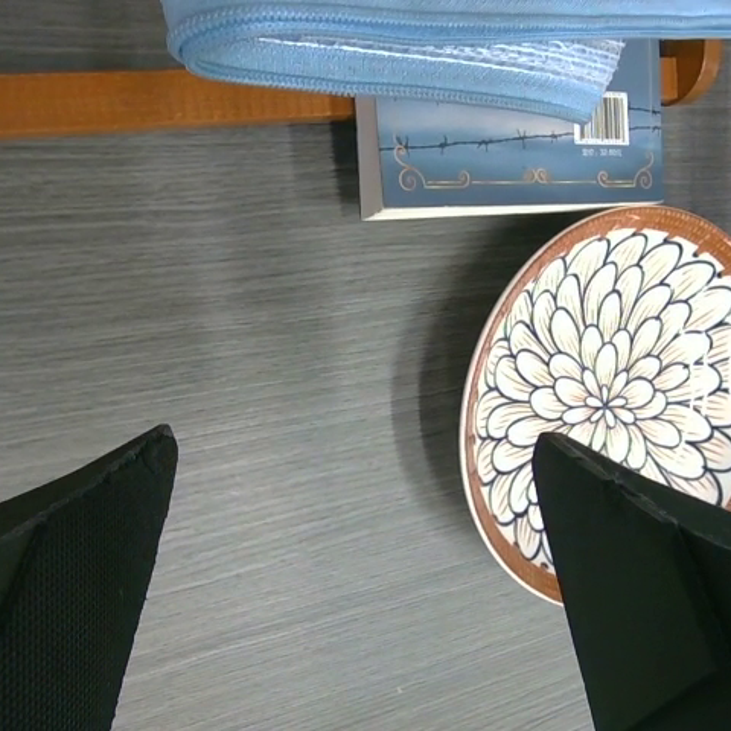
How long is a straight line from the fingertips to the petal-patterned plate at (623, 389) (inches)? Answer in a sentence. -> Distance from the claw tips to the petal-patterned plate at (623, 389) is estimated at 9.0 inches.
